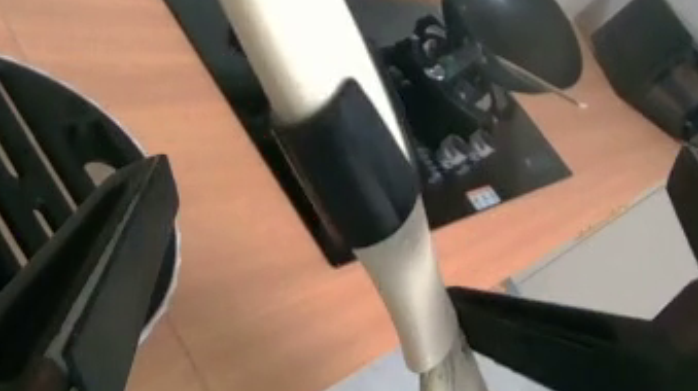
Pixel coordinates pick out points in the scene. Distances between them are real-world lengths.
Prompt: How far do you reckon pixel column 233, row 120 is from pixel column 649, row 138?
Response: 132 centimetres

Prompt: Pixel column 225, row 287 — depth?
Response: 55 centimetres

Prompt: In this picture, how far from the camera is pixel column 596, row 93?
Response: 162 centimetres

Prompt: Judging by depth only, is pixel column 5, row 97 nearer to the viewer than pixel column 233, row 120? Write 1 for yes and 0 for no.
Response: 1

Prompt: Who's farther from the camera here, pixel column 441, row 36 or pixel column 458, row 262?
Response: pixel column 441, row 36

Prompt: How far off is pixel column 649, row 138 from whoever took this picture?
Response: 167 centimetres

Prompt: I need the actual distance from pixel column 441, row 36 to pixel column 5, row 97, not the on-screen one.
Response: 84 centimetres

